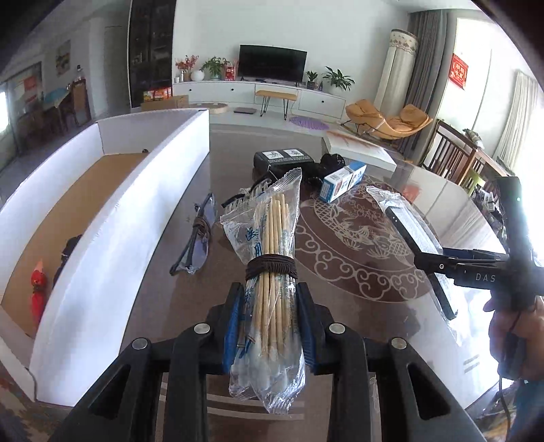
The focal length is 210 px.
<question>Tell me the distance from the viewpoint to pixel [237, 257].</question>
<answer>25.3 centimetres</answer>
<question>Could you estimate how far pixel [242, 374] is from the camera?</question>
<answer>9.0 centimetres</answer>
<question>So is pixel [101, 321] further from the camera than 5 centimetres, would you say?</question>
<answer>yes</answer>
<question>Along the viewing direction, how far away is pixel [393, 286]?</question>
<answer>24.6 centimetres</answer>
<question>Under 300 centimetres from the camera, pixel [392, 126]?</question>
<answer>yes</answer>
